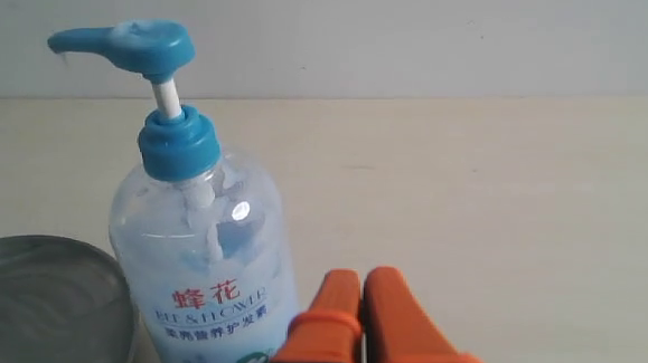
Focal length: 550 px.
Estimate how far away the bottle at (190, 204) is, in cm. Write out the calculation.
Actual size ≈ 8.0 cm
Endpoints: (109, 237), (267, 174)
Apparent size = sqrt((267 - 109)^2 + (237 - 174)^2) = 170 px
Depth = focal length * actual size / apparent size = 550 * 8.0 / 170 = 25.9 cm
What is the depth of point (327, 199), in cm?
53.9
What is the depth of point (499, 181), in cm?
54.8
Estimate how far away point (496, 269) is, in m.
0.459
